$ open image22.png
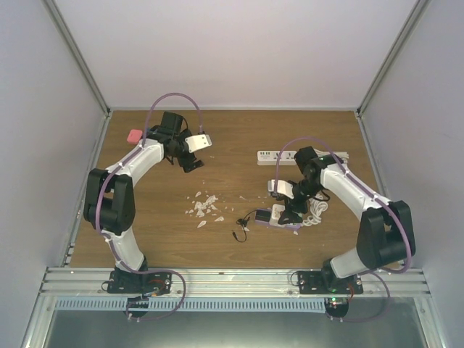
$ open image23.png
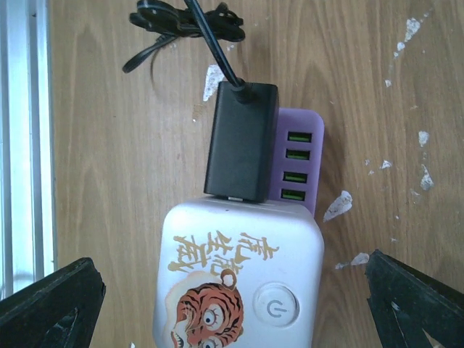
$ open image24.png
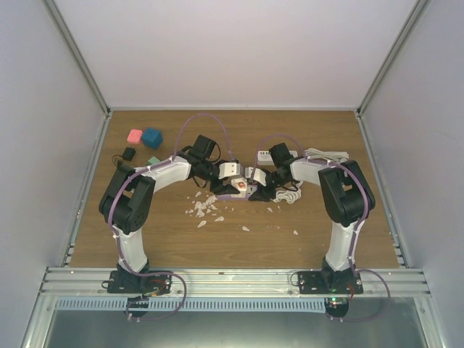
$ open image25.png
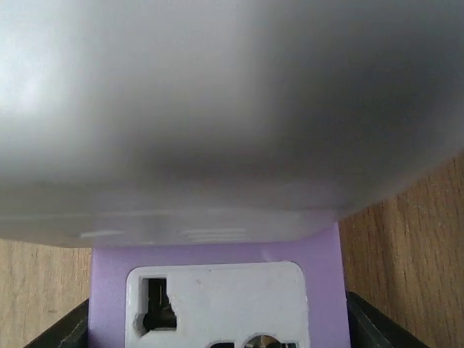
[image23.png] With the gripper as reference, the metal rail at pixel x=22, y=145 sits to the left.
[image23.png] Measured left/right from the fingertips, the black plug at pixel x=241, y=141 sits 0.1 in to the right.
